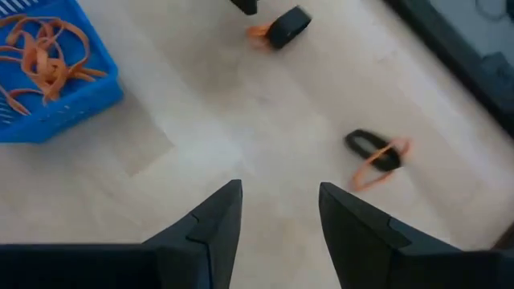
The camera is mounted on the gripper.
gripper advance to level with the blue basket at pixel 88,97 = 0.111 meters
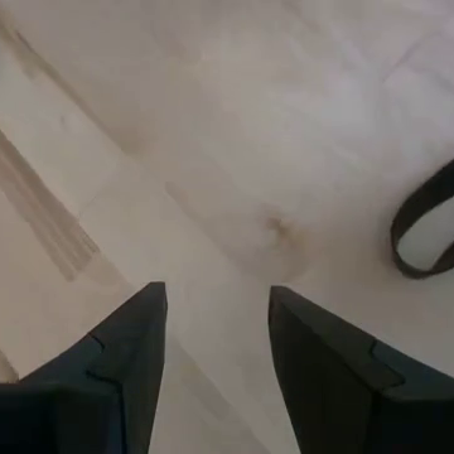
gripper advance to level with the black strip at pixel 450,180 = 0.046 meters
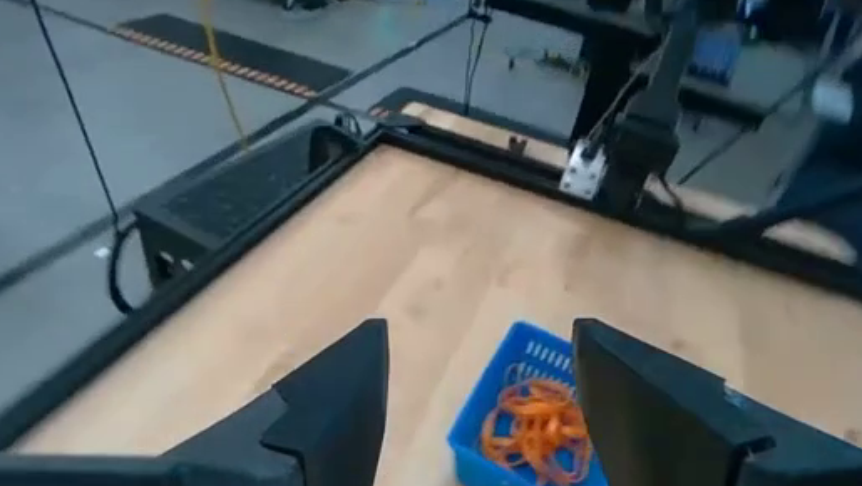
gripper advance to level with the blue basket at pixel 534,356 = 0.340 meters
